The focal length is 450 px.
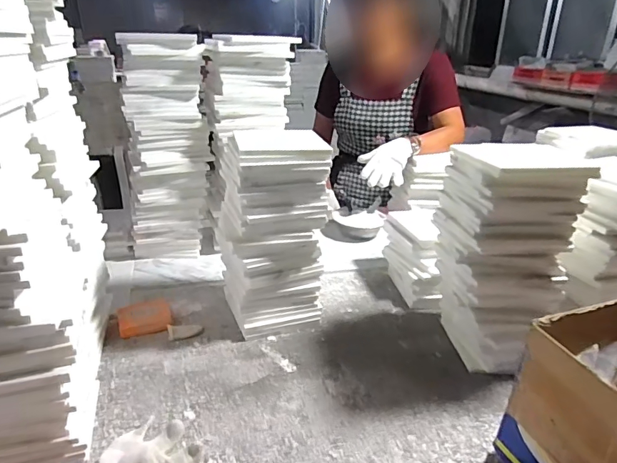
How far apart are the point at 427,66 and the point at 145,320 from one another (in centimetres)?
109.4

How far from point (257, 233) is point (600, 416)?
0.509m

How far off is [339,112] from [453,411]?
1.082 metres

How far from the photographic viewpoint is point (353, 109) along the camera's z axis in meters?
1.512

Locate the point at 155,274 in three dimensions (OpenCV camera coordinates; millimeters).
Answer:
(-350, 98, 998)

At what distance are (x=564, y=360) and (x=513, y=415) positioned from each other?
0.126 m

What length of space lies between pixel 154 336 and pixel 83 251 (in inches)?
9.74

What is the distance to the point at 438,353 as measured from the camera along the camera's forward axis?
812 mm

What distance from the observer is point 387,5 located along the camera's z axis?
140.5 centimetres

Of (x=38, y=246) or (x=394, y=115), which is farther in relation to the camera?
(x=394, y=115)

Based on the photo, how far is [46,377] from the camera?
0.484 metres

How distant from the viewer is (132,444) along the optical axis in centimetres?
57.2

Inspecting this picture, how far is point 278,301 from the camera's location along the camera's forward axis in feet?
2.747

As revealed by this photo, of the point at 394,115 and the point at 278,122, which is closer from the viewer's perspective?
the point at 278,122

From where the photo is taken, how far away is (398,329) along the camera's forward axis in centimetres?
88.3

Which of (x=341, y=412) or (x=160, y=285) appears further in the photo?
(x=160, y=285)

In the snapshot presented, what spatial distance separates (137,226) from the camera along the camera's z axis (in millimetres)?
1014

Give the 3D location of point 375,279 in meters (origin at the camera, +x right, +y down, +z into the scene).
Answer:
(0.155, 0.110, 1.054)

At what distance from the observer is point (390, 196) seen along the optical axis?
4.704 ft

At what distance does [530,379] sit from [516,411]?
5.7cm

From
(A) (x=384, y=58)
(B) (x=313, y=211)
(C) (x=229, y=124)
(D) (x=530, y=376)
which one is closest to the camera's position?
(D) (x=530, y=376)

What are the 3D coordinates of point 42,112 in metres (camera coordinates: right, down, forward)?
(-0.338, -0.151, 0.546)

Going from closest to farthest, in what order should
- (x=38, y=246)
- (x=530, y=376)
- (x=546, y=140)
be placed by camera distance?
(x=38, y=246) < (x=530, y=376) < (x=546, y=140)
